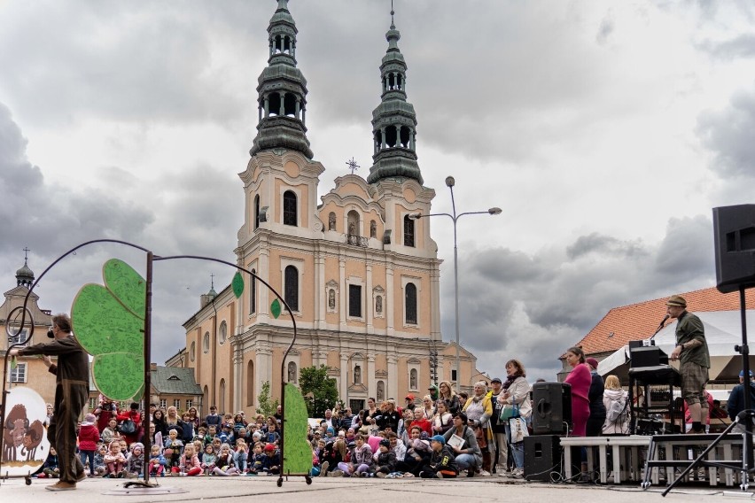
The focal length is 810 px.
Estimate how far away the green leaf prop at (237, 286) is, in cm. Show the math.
Endpoints: (236, 271), (239, 297)
True size ≈ 34.0 cm
Size in the image = √((239 − 236)² + (297 − 271)²) = 26 px
Depth = focal length × true size ÷ size in the image = 810 × 34.0 ÷ 26 = 1059.2 cm
